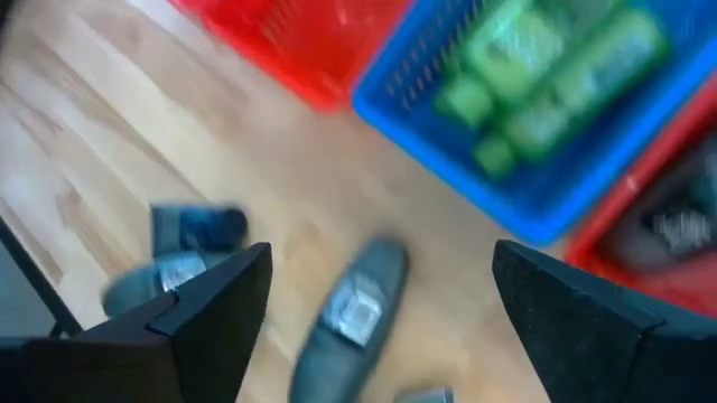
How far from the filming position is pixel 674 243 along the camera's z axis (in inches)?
6.14

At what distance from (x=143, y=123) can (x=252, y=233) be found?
14.9 cm

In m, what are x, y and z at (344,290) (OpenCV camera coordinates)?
(-0.008, 0.053, 0.215)

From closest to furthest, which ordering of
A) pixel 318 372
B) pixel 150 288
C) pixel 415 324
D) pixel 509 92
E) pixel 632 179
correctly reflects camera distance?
pixel 632 179, pixel 509 92, pixel 318 372, pixel 415 324, pixel 150 288

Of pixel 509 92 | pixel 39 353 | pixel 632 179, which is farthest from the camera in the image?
pixel 509 92

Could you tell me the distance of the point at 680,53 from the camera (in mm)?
163

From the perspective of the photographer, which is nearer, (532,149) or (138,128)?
(532,149)

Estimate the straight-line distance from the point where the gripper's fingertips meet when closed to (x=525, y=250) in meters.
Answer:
0.04

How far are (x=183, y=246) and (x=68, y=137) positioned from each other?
0.20 meters

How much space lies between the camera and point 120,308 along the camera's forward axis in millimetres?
262

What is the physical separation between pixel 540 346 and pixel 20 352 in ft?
0.30

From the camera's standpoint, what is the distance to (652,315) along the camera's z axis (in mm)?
63

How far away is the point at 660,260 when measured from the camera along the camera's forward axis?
0.531 feet

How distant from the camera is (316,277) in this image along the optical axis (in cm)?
25.3

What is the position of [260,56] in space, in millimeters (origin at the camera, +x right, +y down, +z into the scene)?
(-55, -82, 207)

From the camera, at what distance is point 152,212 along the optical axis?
0.981 feet

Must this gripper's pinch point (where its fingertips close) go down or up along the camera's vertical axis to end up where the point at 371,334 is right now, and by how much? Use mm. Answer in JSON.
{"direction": "down", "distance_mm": 57}

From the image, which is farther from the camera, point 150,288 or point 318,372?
point 150,288

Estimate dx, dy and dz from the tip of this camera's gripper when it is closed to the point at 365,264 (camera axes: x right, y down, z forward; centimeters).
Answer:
(-0.6, 2.0, 10.9)

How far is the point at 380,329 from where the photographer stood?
20.7cm

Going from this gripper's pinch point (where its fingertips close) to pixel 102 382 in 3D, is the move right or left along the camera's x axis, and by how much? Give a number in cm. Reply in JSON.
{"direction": "left", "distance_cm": 4.2}

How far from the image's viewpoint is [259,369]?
0.27m

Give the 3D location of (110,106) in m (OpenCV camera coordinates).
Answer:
(-0.229, -0.087, 0.335)

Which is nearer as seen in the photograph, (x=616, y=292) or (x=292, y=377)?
(x=616, y=292)

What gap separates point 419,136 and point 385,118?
0.05 metres

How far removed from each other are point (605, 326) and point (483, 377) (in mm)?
169

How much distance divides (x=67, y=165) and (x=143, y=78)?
0.13 meters
